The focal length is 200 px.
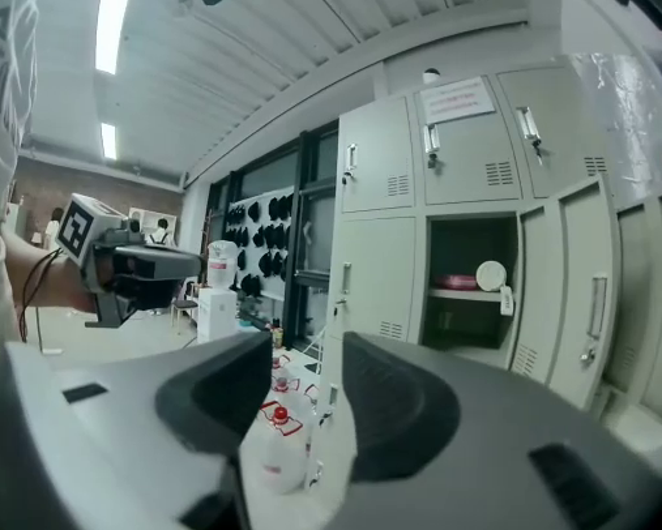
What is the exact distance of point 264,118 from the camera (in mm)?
1735

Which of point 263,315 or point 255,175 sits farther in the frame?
point 255,175

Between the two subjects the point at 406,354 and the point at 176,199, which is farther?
the point at 176,199

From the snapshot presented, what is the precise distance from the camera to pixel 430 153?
512 millimetres

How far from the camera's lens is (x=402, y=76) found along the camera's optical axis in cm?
94.6

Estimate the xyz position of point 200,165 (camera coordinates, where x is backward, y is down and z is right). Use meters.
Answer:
(-2.942, -1.876, -2.493)

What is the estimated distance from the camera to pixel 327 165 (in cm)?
183.7

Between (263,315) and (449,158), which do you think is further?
(263,315)

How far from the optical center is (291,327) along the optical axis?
6.290 feet

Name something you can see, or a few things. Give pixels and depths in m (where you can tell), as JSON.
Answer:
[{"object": "white bottle", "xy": [272, 453]}, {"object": "small bright upright handle", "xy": [345, 277], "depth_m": 0.681}, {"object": "white paper notice", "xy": [456, 99], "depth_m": 0.440}]

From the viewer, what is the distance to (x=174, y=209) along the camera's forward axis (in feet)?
11.620

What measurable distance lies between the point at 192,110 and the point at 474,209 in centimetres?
289.5

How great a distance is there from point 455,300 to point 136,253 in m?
0.975

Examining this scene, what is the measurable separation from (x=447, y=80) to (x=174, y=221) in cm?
504.9

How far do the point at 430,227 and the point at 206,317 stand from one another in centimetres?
186.2

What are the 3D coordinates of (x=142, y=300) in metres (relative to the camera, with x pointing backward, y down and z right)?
(-0.197, 0.059, -0.249)

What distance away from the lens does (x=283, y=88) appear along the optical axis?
146.1 cm

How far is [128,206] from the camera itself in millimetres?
2747
